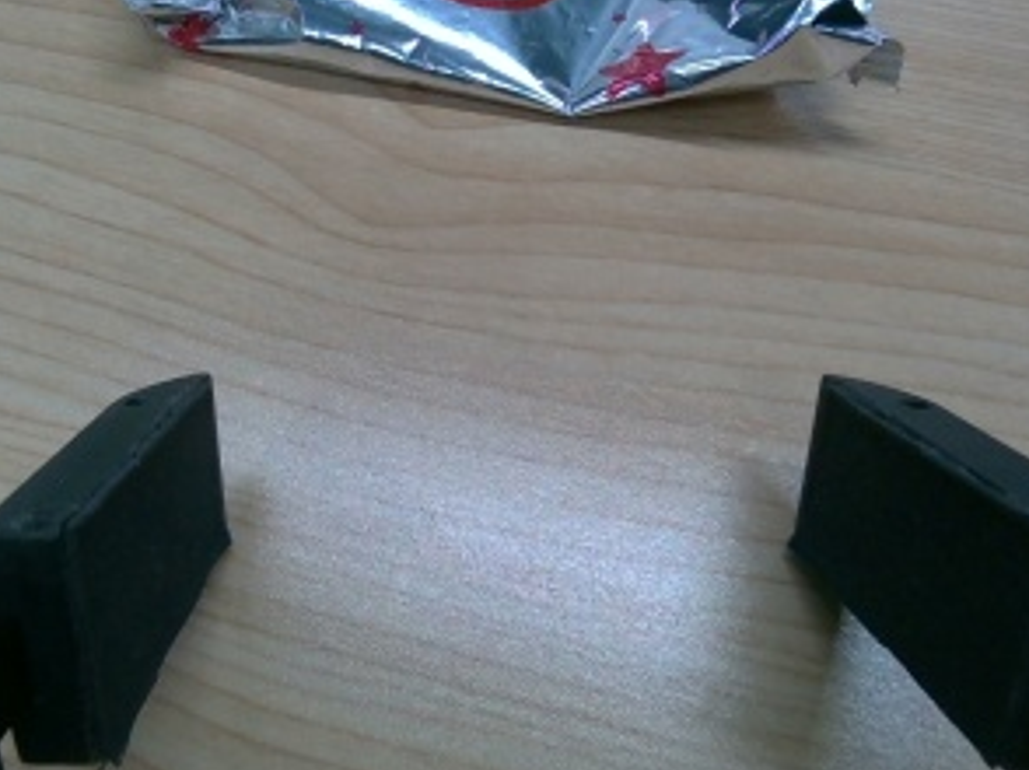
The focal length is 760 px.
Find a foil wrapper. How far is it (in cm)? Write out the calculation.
Position in the image: (565, 36)
Opposite edges: (162, 36), (883, 36)
Size in the image = 883 - 162 = 721 px
True size ≈ 12.8 cm
Distance from the camera = focal length * true size / size in the image = 760 * 12.8 / 721 = 13.5 cm
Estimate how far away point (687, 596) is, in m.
0.098
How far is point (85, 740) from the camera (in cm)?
6.4
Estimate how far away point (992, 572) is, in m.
0.064
